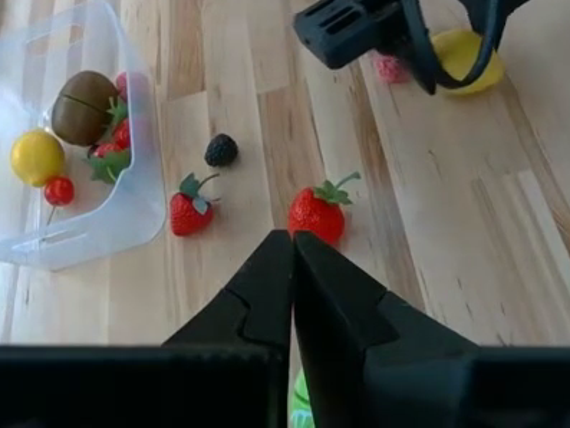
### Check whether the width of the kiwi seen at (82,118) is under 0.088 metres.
Yes.

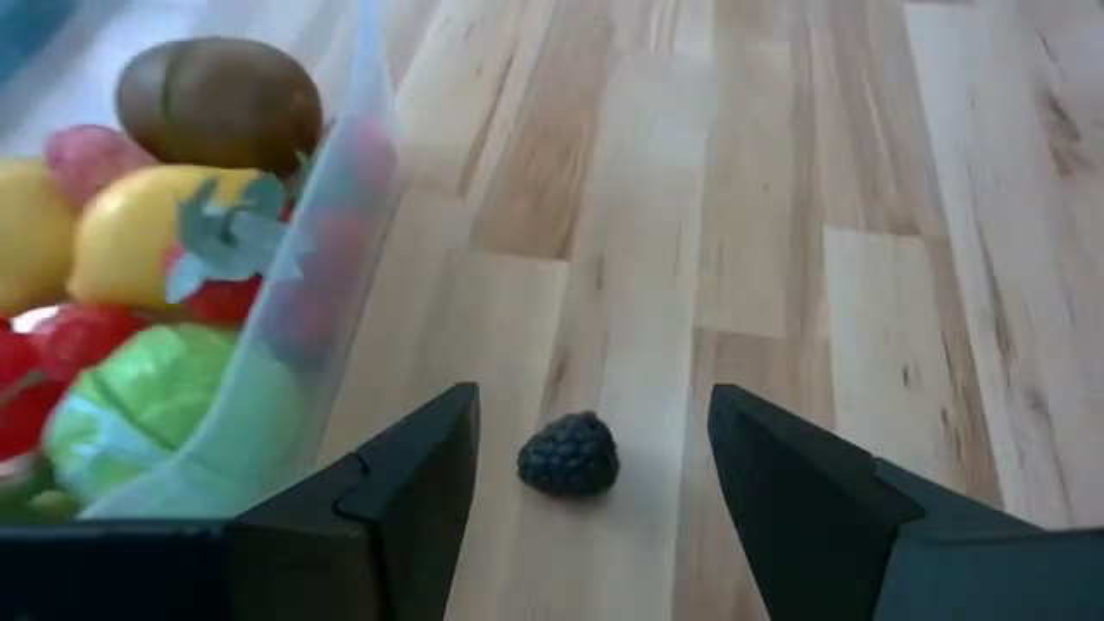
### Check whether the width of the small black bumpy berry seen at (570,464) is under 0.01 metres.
No.

